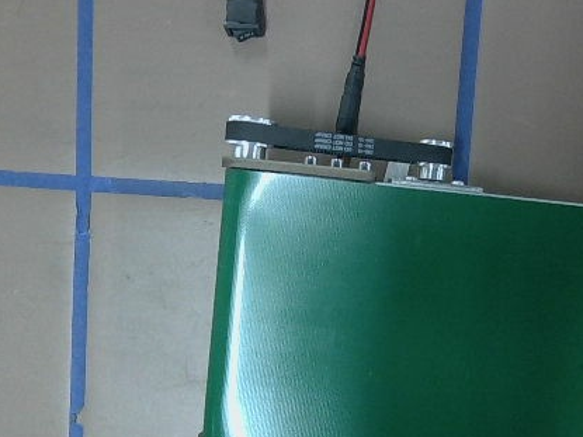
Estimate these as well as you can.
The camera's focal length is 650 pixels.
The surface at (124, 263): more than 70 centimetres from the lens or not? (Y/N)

N

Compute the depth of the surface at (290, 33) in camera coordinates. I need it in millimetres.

411 millimetres

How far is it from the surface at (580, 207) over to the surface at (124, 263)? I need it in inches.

10.9 inches

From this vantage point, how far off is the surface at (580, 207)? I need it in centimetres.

32.4 centimetres

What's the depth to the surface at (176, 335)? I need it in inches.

16.8 inches

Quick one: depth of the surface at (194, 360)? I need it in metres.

0.424 metres

